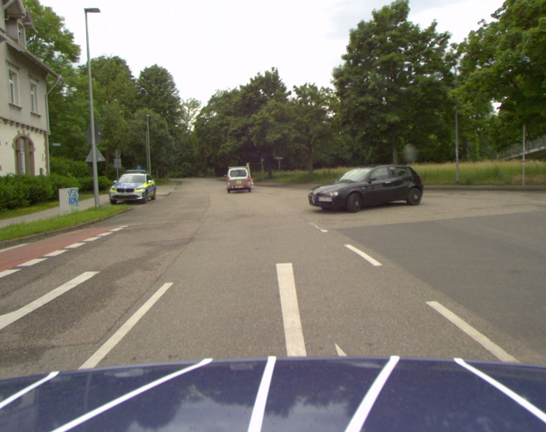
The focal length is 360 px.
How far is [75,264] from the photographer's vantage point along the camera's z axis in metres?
6.97

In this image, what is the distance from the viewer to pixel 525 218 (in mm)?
9586

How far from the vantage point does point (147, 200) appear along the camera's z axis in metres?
19.7

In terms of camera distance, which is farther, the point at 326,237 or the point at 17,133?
the point at 17,133

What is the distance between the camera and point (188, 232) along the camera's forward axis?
989 cm

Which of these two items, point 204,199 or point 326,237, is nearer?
point 326,237

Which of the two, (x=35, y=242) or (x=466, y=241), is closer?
(x=466, y=241)

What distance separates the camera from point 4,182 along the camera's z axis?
55.1 ft

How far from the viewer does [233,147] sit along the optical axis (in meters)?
43.8

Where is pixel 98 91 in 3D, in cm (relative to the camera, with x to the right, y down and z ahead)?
(-2055, -1462, 4133)

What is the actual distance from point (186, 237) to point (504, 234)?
7.19 metres

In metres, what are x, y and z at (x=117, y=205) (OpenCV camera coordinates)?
(-8.45, -0.63, 19.73)

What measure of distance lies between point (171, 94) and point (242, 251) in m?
60.1

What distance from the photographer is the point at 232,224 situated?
36.2 ft

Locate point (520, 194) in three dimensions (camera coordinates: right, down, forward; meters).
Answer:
(11.42, -1.04, 16.76)

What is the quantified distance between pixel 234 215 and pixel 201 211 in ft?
8.30

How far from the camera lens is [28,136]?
73.7ft

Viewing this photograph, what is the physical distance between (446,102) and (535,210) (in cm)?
1281

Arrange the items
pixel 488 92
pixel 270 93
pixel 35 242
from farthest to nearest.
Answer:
1. pixel 270 93
2. pixel 488 92
3. pixel 35 242

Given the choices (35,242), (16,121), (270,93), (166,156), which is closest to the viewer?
(35,242)

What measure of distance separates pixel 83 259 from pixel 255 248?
135 inches

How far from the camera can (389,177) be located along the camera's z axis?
1199 cm

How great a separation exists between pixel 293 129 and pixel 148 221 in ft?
71.4
